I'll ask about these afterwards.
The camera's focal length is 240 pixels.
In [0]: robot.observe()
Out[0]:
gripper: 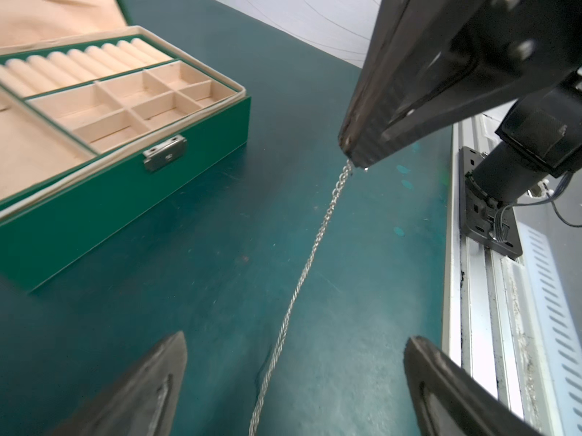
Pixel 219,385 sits 16 cm from the camera.
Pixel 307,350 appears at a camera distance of 18 cm.
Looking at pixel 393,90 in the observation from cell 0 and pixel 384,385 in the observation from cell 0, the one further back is pixel 384,385 in the observation from cell 0.
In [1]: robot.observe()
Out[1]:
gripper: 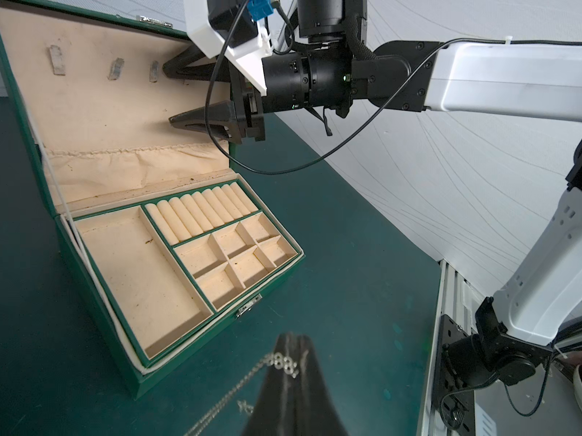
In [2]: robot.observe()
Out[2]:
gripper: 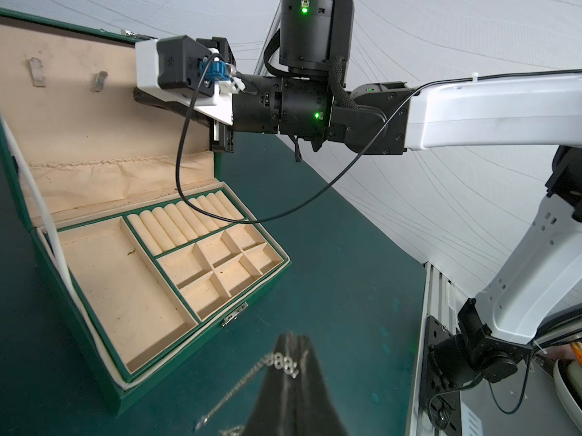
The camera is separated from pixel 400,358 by 42 cm.
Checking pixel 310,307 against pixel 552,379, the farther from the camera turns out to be pixel 552,379.
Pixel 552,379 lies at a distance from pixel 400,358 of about 51 cm.
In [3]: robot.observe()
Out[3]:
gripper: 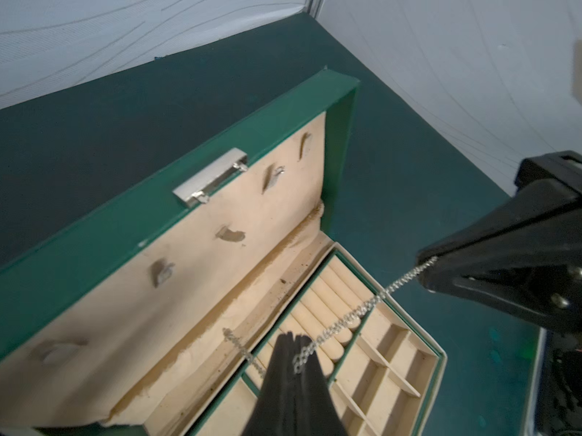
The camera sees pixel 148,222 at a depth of 9 cm.
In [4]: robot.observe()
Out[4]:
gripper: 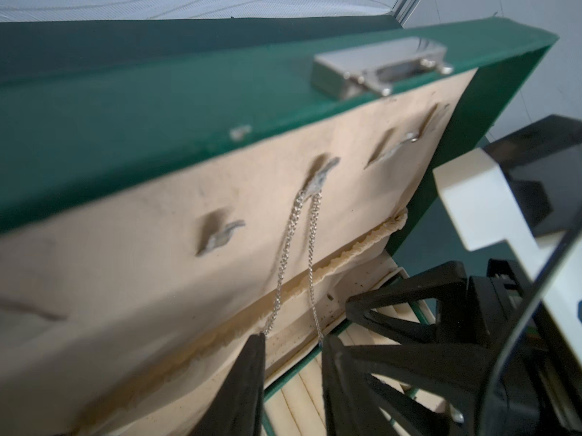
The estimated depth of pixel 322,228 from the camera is 12 cm.
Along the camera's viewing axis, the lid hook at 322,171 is 9 cm out.
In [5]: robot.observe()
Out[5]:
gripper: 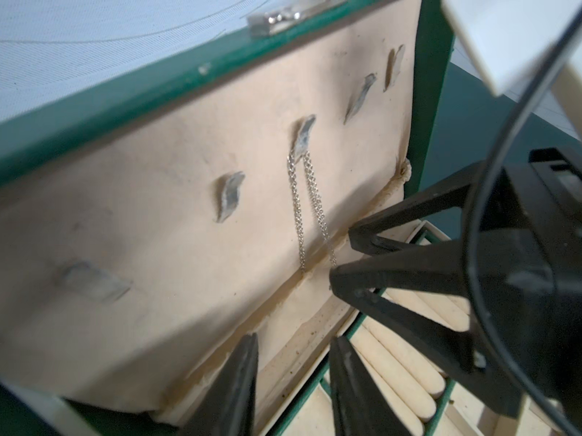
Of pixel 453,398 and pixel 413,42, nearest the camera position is pixel 413,42.
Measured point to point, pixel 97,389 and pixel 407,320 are 12 cm apart.
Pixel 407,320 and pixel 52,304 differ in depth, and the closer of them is pixel 52,304.
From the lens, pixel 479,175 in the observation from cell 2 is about 57 cm away.
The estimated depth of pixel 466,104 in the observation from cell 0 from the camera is 8 cm.
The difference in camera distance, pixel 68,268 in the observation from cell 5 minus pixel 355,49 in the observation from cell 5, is -4 cm.
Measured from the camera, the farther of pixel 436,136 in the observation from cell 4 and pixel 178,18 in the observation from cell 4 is pixel 178,18 in the observation from cell 4.
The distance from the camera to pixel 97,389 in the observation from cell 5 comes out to 8 cm.
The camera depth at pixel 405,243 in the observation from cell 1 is 64 cm.
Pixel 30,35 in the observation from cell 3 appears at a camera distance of 27 cm.
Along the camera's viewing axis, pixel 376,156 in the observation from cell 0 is 9 cm out.
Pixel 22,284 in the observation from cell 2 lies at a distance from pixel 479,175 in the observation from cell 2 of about 80 cm.
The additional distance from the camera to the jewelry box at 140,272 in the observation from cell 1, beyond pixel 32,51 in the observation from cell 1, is 6 cm.
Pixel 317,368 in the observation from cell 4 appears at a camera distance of 17 cm.
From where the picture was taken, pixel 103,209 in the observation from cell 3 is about 9 cm away.
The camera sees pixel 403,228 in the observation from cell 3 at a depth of 39 cm.
